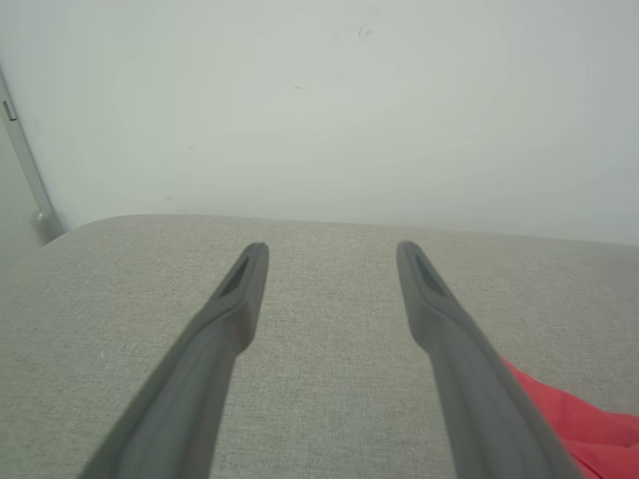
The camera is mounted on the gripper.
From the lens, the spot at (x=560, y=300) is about 0.310 m away.
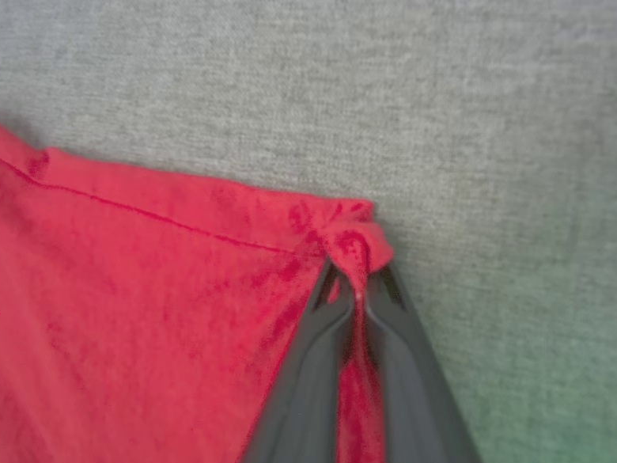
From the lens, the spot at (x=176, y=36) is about 0.116 m away.
